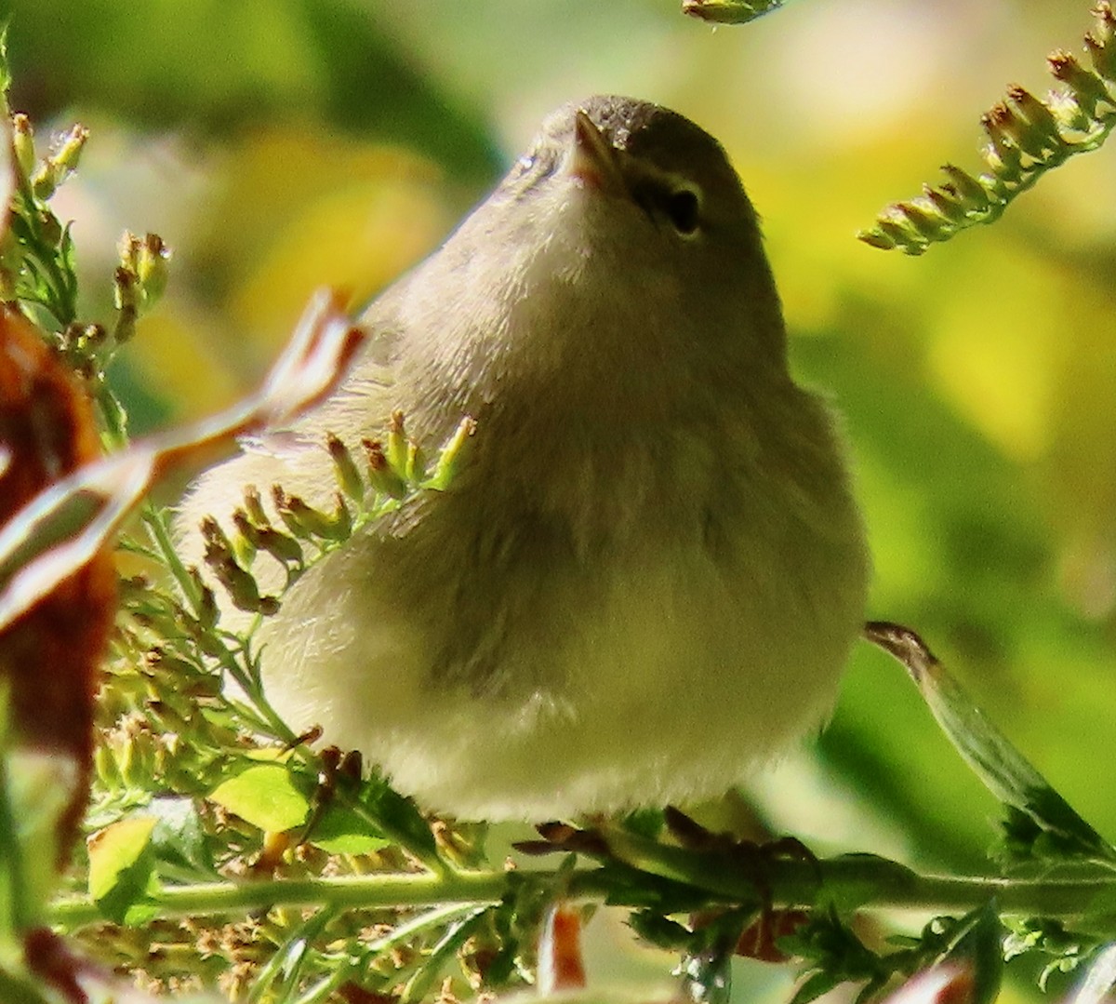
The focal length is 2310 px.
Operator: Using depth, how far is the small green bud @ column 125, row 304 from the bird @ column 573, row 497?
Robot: roughly 8.2 centimeters
